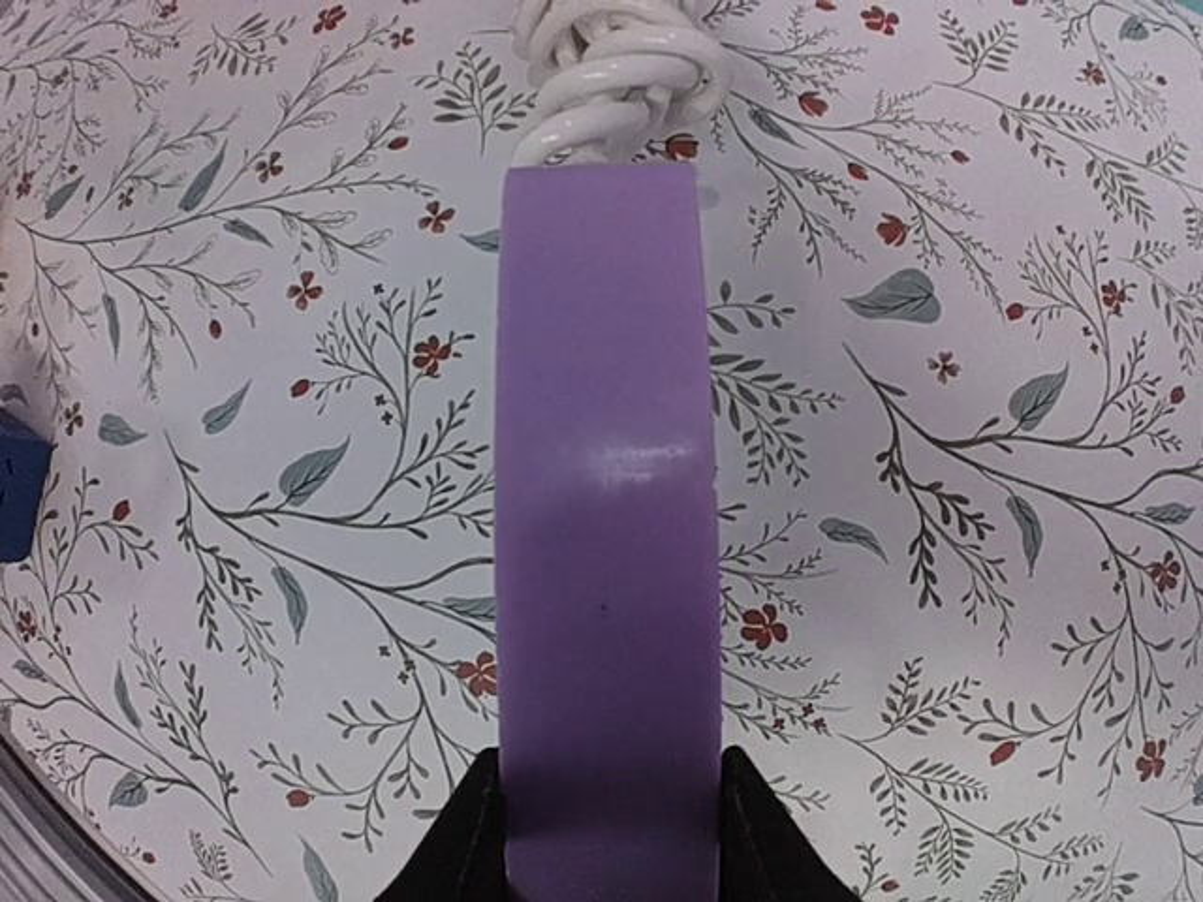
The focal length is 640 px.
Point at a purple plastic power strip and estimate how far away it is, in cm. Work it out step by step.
Location: (608, 525)
Endpoints: (496, 535), (714, 532)
Apparent span = sqrt((714 - 496)^2 + (535 - 532)^2) = 218 px
True span ≈ 2.9 cm
Depth = focal length * true span / apparent span = 640 * 2.9 / 218 = 8.5 cm
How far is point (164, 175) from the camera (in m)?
0.223
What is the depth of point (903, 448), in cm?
18.8
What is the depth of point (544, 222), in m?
0.091
